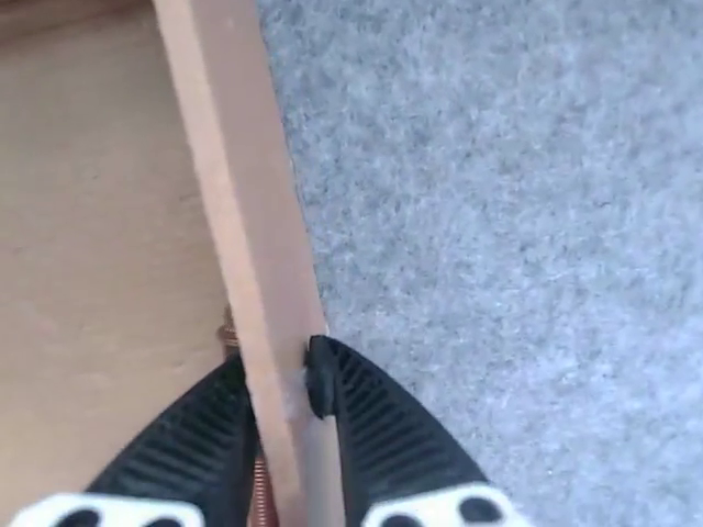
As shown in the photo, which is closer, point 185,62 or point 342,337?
point 185,62

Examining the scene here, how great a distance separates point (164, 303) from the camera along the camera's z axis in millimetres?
151

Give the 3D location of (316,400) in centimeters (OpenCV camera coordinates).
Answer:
(-0.6, 3.2, 11.0)

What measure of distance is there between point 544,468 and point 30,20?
21.0cm

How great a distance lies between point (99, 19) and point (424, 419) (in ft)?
0.47

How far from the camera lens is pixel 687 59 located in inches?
5.33

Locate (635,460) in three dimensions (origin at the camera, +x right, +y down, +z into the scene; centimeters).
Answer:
(9.1, 6.4, 15.6)

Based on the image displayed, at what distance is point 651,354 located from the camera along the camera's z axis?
150 mm

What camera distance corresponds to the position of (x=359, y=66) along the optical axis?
146 mm

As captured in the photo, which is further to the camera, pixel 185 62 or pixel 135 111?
pixel 135 111

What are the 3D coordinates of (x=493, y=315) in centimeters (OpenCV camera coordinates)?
(4.6, 1.9, 15.4)

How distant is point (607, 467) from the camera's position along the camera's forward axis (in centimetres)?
15.8

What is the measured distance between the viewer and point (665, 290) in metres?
0.15

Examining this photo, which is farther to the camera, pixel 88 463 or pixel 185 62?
pixel 88 463

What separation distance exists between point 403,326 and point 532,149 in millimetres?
65

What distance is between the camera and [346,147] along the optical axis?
0.495 feet

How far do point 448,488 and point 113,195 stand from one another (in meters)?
0.12

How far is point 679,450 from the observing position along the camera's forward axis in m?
0.15

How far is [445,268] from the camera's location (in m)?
0.15

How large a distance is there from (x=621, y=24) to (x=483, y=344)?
9.8 centimetres

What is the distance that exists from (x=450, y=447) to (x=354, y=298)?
7.5 cm
